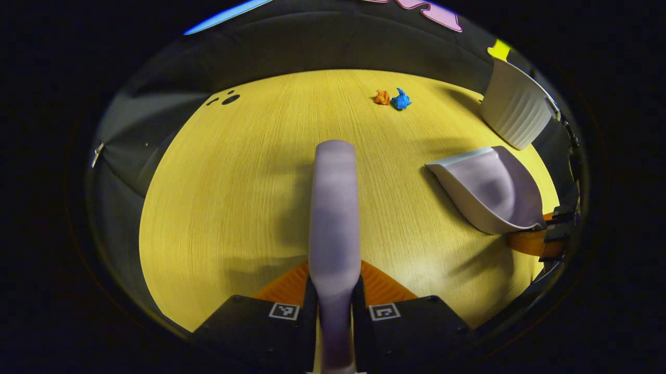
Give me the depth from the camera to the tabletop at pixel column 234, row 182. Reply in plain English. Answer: The range from the camera to the tabletop at pixel column 234, row 182 is 18.6 cm.
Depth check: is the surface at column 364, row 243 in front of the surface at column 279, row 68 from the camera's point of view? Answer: yes
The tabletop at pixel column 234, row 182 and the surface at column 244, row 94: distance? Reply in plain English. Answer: The Euclidean distance from the tabletop at pixel column 234, row 182 to the surface at column 244, row 94 measures 31.9 cm.
